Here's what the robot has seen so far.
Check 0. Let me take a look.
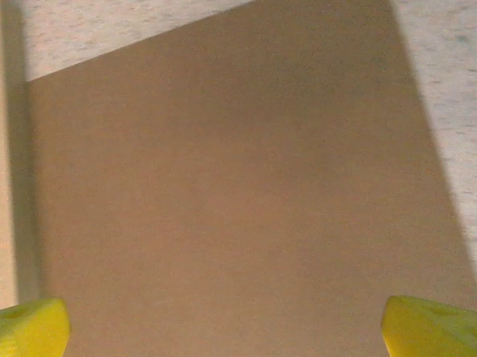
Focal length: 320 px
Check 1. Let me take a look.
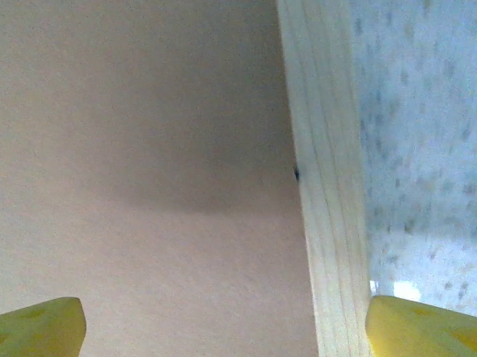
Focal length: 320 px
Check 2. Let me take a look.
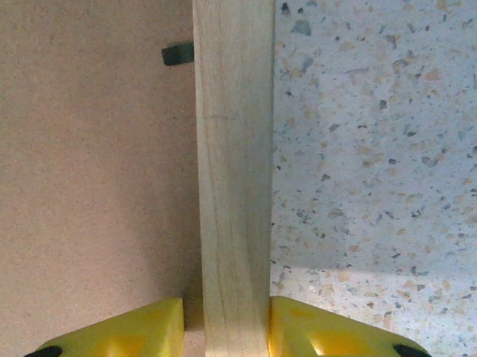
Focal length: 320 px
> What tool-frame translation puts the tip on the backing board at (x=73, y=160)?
5.1 cm to the left, 3.6 cm up and 3.2 cm forward in the hand's frame.
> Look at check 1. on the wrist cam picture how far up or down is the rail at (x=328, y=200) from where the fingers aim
Just 2.3 cm up.
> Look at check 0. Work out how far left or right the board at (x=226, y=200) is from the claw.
That's 0.3 cm to the right.
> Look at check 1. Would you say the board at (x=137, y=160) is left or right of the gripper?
I'm going with left.
